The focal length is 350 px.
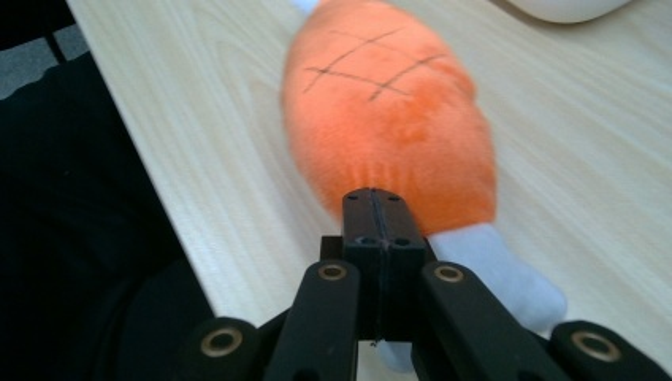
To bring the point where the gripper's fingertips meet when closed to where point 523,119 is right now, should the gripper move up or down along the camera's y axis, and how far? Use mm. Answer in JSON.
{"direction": "up", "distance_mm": 40}

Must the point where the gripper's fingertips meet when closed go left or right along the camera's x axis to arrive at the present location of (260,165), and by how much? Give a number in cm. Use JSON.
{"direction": "left", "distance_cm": 4.5}

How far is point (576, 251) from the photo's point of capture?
13.6cm

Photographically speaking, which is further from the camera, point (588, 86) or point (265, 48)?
point (265, 48)

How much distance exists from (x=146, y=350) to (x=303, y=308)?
23.5 centimetres

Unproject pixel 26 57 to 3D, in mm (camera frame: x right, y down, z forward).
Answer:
(-1101, -470, 1221)

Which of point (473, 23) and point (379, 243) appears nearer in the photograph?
point (379, 243)

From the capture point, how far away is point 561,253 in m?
0.136

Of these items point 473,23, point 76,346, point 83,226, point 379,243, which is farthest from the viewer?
point 83,226

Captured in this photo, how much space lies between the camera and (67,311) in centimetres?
23.5

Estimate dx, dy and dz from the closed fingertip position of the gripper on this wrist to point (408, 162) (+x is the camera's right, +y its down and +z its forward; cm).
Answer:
(1.5, -1.6, 0.2)

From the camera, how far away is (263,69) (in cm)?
19.5

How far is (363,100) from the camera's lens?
0.131 m

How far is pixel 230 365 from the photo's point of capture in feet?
0.165

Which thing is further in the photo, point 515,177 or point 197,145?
point 197,145

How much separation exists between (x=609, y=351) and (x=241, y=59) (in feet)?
0.666

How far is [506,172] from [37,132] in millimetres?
338

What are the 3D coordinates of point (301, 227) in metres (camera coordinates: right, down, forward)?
(-0.015, 0.016, 0.150)

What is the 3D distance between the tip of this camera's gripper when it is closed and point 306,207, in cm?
4.7

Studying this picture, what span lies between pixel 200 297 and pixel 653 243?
264mm

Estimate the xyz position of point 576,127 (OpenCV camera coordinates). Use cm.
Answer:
(11.3, -2.9, 16.0)

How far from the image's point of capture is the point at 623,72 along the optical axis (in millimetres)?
172

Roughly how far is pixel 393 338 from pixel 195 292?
223 millimetres

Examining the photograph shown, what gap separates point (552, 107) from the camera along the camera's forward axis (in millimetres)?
166

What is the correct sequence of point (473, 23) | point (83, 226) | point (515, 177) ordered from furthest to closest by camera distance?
point (83, 226), point (473, 23), point (515, 177)

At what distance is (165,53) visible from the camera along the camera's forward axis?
0.209m

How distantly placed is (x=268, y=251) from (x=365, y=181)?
0.062m
